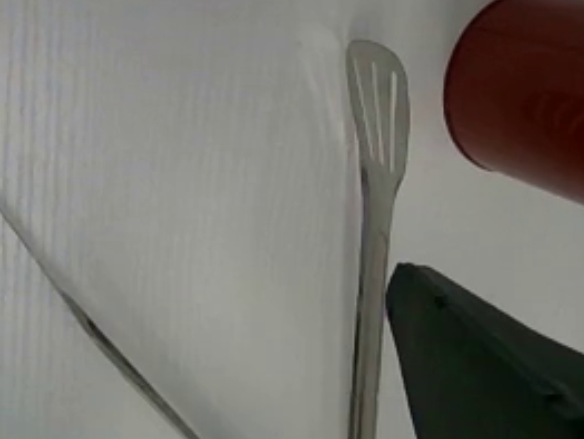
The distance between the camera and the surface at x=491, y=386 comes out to 106 millimetres.
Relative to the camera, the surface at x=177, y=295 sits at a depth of 364 millimetres.
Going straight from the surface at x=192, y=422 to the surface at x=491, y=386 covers 299 millimetres.
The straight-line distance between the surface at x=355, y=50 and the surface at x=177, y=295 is 127 millimetres.
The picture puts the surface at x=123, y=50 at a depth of 319 millimetres.
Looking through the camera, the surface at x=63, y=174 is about 323 millimetres away.
